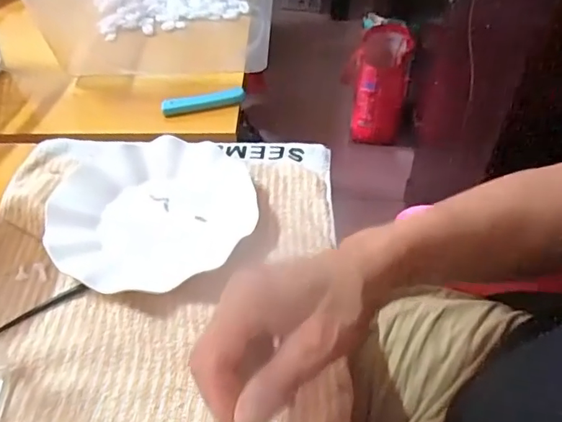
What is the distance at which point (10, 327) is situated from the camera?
386mm

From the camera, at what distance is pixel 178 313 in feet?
1.30

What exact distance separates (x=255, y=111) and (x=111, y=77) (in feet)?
2.72

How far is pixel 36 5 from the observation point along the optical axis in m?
0.70

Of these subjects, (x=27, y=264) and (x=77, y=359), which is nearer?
(x=77, y=359)

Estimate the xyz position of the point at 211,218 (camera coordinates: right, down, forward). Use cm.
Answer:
(-6.4, 0.7, 45.8)

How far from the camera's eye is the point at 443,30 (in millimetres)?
1209

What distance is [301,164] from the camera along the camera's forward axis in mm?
513

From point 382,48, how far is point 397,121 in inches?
7.27

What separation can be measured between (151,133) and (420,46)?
85.0cm

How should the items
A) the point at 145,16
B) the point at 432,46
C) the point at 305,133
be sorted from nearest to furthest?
1. the point at 145,16
2. the point at 432,46
3. the point at 305,133

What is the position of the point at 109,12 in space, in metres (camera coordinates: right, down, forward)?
(-0.261, -0.303, 0.755)

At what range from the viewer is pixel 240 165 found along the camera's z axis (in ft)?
1.61

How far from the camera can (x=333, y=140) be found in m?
1.57

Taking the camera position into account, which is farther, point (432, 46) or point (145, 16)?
point (432, 46)

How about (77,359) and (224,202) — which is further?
(224,202)

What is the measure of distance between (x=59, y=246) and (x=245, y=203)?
0.16 metres

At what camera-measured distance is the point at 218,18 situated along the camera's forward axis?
0.75m

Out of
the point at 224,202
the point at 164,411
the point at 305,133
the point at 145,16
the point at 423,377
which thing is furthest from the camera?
the point at 305,133

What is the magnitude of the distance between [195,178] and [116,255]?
0.11 m

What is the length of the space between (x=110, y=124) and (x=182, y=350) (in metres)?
0.33

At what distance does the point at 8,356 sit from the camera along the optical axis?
37.2cm

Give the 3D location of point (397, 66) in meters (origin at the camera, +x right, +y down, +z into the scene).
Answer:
(0.280, -0.349, 1.194)
